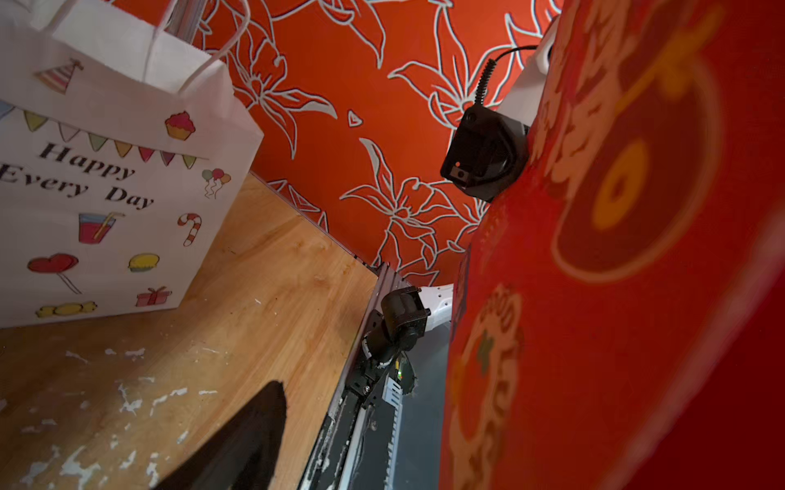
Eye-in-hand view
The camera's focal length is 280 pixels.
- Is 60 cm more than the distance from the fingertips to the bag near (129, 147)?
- yes
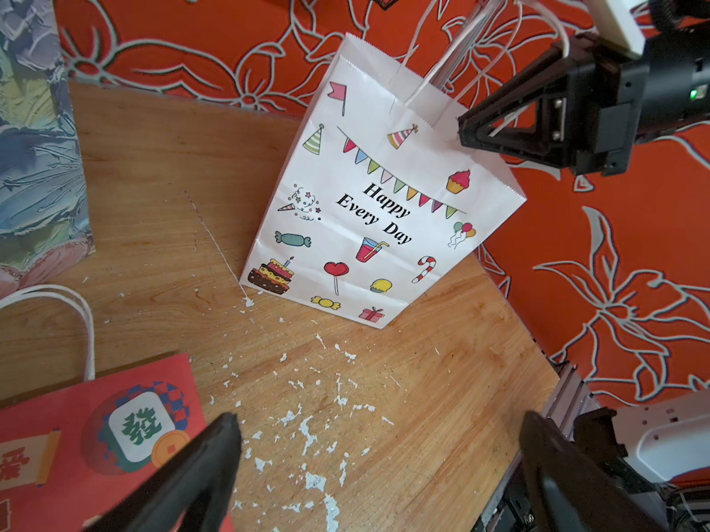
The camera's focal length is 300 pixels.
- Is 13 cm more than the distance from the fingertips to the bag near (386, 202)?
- no
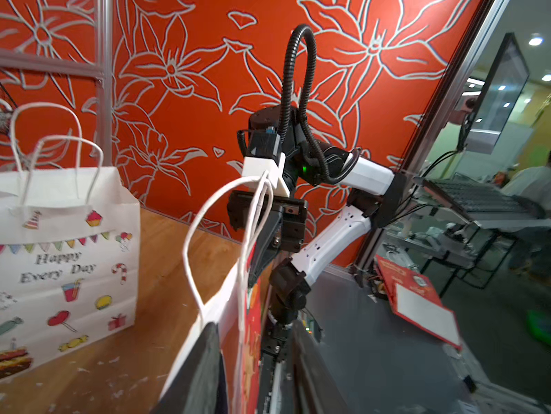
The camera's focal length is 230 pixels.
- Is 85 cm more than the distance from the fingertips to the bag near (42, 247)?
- yes
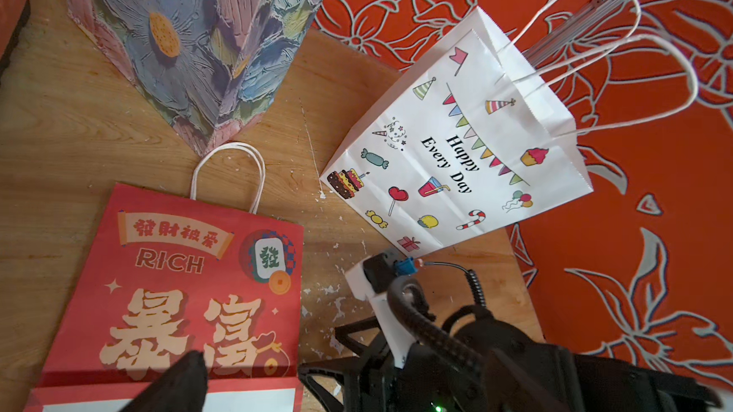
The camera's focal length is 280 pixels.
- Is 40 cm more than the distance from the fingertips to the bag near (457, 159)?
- yes
